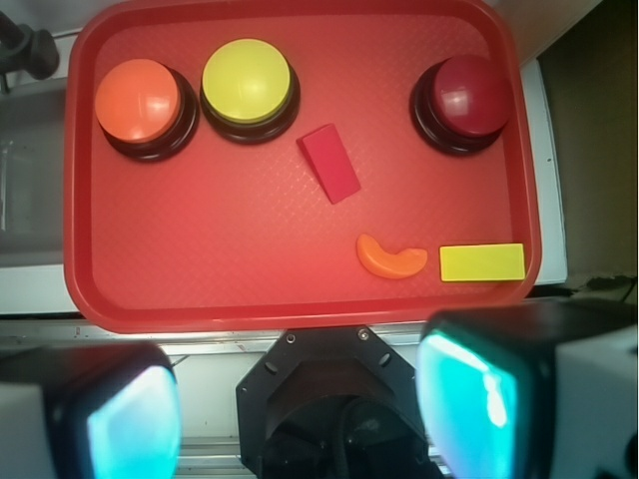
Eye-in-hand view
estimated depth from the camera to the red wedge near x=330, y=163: 11.1in
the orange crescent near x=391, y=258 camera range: 11.1in
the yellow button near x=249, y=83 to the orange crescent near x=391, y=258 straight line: 7.3in
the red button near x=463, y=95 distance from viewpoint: 10.3in
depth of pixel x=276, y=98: 10.3in
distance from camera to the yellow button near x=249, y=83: 10.2in
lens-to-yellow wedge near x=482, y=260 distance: 11.0in
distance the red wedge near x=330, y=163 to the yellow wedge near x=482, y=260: 6.1in
